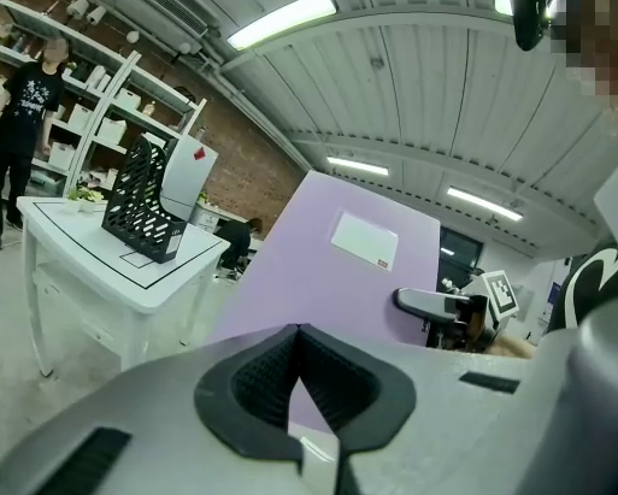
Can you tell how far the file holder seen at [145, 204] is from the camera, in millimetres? Roughly 399 millimetres.
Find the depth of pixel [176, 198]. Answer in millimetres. Roughly 2043 millimetres.
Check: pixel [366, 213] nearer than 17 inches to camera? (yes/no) Yes.
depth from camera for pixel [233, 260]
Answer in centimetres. Roughly 259.2 centimetres.
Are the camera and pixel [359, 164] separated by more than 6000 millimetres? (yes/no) No.
